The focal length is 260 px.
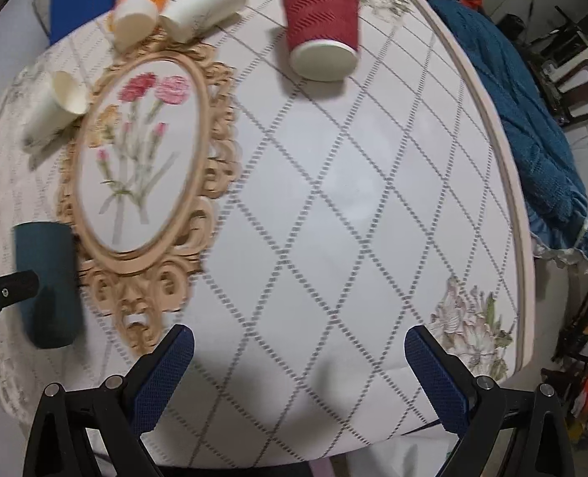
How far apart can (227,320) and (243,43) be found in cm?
28.6

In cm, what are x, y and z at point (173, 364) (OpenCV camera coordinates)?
(-4.8, 4.9, 8.5)

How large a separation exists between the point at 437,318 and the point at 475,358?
81mm

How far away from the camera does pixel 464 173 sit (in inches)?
8.83

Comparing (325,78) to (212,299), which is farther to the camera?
(325,78)

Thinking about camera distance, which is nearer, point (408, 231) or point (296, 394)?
point (296, 394)

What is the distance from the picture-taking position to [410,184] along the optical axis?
0.707 feet

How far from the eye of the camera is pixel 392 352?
19.5 cm

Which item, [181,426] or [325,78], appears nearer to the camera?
[181,426]

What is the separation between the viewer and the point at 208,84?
0.212 meters

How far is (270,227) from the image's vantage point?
0.201 meters

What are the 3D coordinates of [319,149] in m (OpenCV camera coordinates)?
(0.022, -0.077, 0.212)

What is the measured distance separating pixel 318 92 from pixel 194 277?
20.2 centimetres

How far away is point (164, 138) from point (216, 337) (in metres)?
0.181

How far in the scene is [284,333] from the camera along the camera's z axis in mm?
191

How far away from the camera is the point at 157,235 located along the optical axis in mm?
192

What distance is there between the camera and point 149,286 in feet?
0.612
